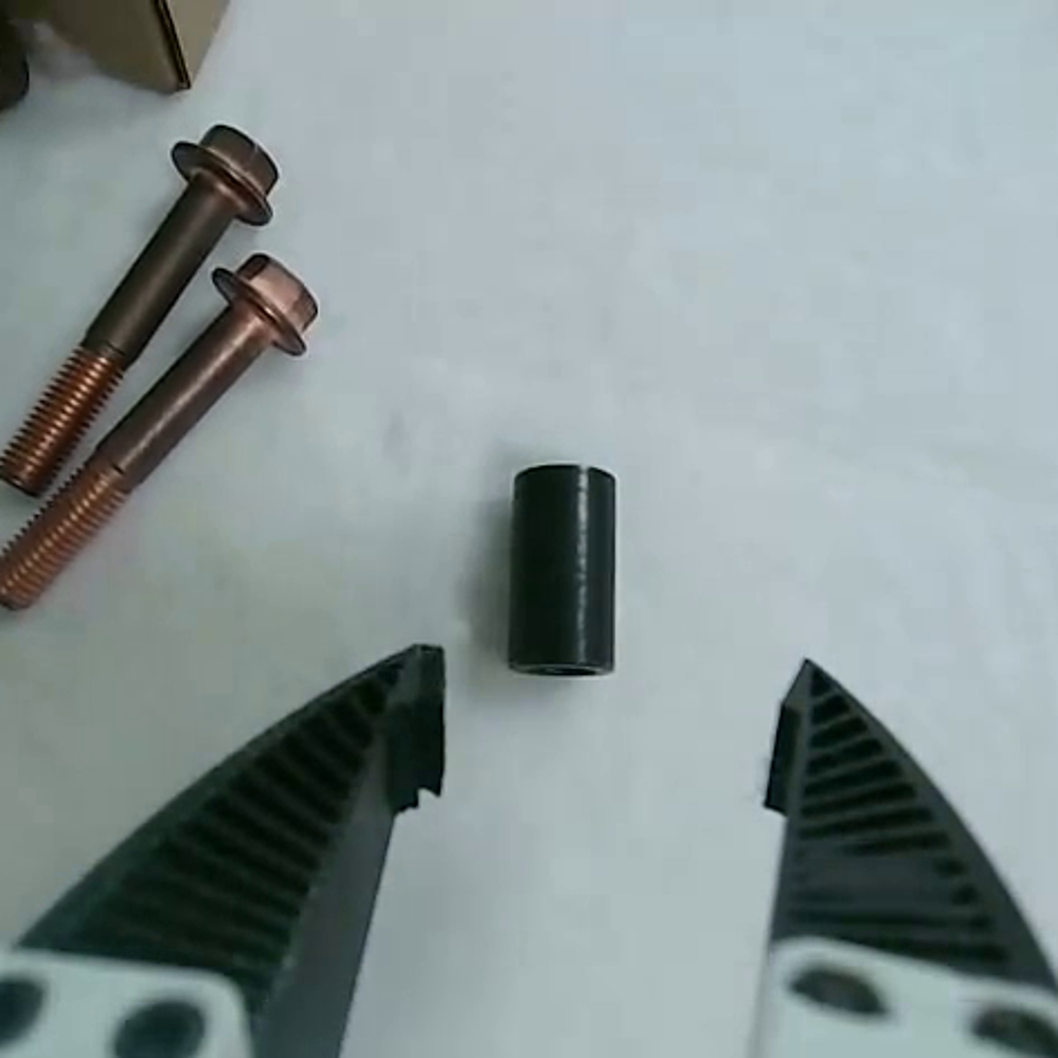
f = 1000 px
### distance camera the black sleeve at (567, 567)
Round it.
Roughly 0.16 m.

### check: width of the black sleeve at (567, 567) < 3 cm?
Yep.

